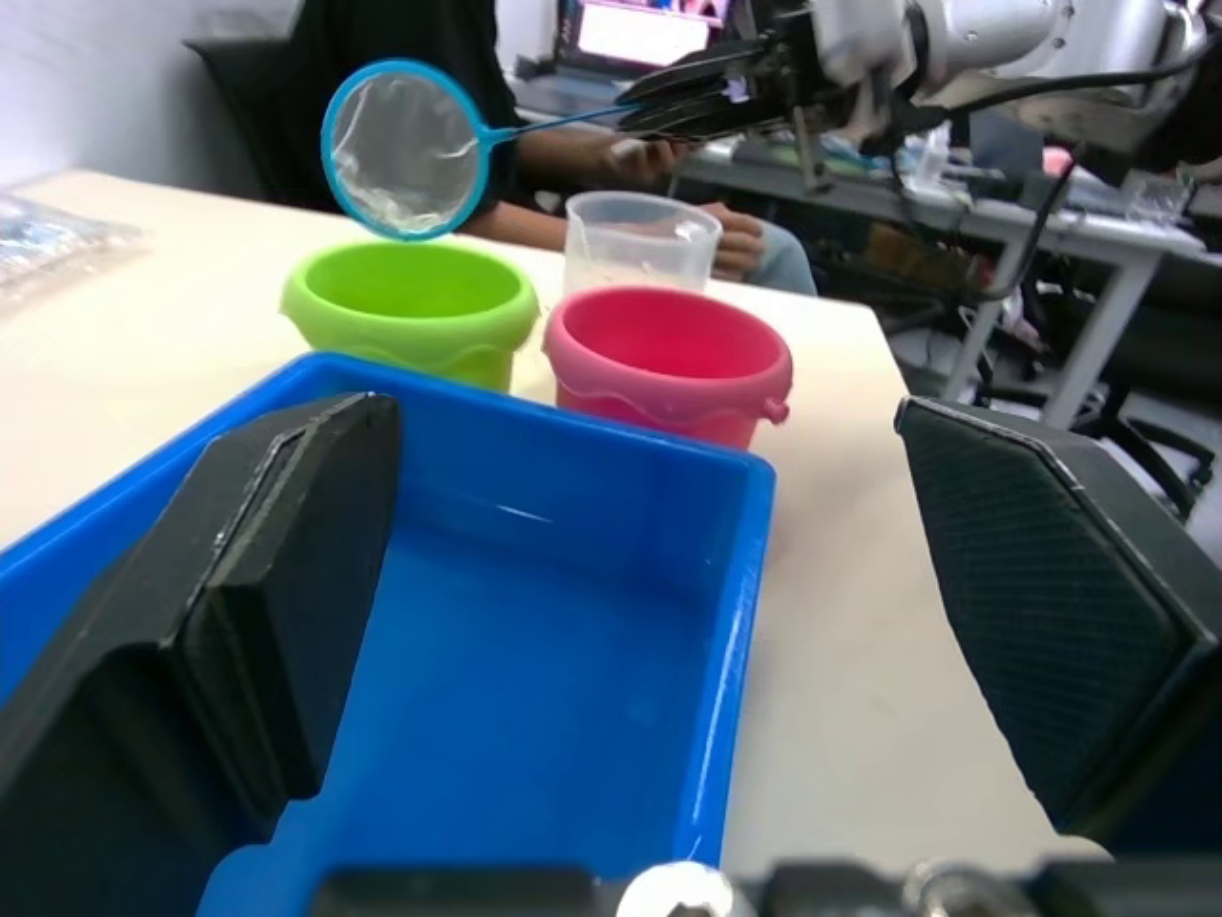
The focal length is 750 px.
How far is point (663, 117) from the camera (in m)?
0.361
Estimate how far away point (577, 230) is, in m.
0.395
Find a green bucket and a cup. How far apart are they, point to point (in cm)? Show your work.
Green bucket: at (417, 287), depth ≈ 38.5 cm
Cup: at (631, 239), depth ≈ 38.4 cm
Gap in the image plane ≈ 11.2 cm
Depth gap = 38.5 - 38.4 = 0.1 cm
Straight-line distance = √(gap in the image plane² + depth gap²) = √(11.2² + 0.1²) = 11.2 cm
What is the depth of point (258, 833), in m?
0.067
